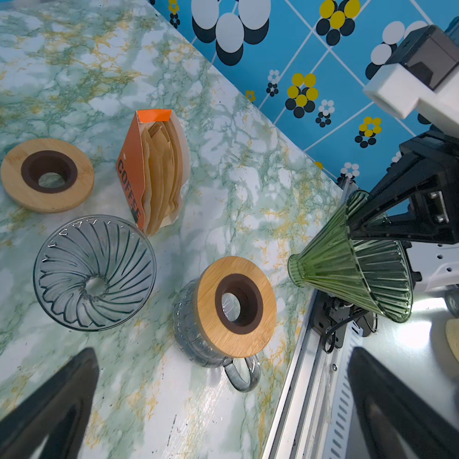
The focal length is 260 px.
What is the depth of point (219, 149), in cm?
52.3
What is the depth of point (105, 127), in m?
0.424
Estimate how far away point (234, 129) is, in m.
0.569
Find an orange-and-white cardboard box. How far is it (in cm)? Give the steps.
Pixel: (153, 163)
Endpoints: (140, 110), (169, 224)
Span in pixels = √((169 - 140)² + (224 - 110)²) = 118 px
True span ≈ 16.0 cm
Distance = focal length · true span / span in pixels = 260 · 16.0 / 118 = 35.3 cm
